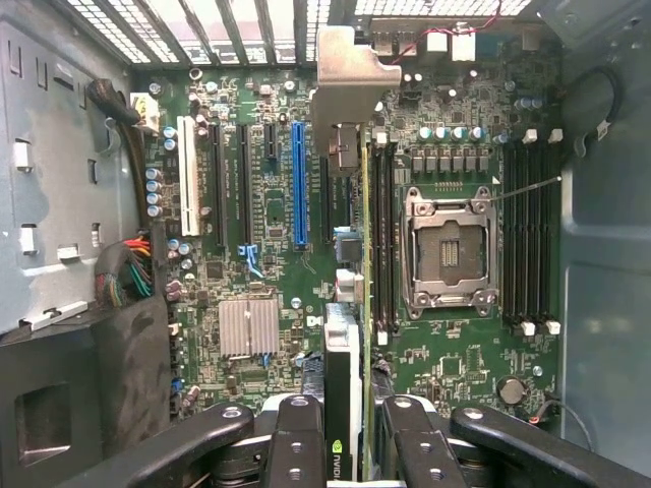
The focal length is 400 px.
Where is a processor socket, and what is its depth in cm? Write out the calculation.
Position in the image: (449, 236)
Endpoints: (448, 200), (450, 306)
Size in pixels = √((450 − 448)² + (306 − 200)²) = 106 px
Actual size ≈ 8.3 cm
Depth = focal length × actual size ÷ size in pixels = 400 × 8.3 ÷ 106 = 31.3 cm
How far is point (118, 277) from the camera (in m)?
0.24
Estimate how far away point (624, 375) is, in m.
0.26
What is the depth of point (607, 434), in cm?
27.6
